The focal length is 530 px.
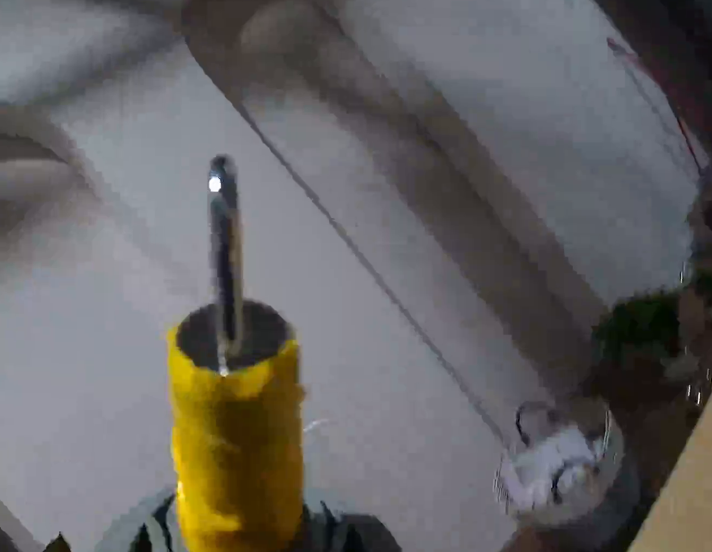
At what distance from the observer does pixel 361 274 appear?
1.75 metres

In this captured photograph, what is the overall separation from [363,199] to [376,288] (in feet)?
1.51

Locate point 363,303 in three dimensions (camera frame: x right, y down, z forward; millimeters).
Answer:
(29, 83, 1722)

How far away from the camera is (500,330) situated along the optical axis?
2.20 m

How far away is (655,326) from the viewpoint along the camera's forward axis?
189.0cm

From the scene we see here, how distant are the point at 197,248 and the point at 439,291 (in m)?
0.99

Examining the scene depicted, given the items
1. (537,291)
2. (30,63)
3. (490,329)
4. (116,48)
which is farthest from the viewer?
(537,291)

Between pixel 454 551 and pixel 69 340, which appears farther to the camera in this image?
pixel 454 551

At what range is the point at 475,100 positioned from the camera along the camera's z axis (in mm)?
2222

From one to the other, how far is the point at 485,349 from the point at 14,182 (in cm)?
179.3

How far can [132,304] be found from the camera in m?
1.55

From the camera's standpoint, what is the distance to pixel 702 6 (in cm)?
338.0

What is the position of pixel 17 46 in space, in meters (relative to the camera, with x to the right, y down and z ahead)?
(-1.003, -0.720, 1.435)

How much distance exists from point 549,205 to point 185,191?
145.3 centimetres

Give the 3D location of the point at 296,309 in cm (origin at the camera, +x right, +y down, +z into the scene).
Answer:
(-17.3, 9.6, 161.2)

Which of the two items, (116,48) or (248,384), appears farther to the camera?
(116,48)

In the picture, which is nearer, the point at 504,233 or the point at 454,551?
the point at 454,551

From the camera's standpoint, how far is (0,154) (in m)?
1.50

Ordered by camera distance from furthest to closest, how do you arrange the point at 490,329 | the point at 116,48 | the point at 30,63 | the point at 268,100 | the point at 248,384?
1. the point at 490,329
2. the point at 268,100
3. the point at 116,48
4. the point at 30,63
5. the point at 248,384

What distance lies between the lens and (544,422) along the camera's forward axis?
158.4 centimetres

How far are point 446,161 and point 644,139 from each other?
1519 millimetres

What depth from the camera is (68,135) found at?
1.43 m

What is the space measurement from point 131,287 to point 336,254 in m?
0.66
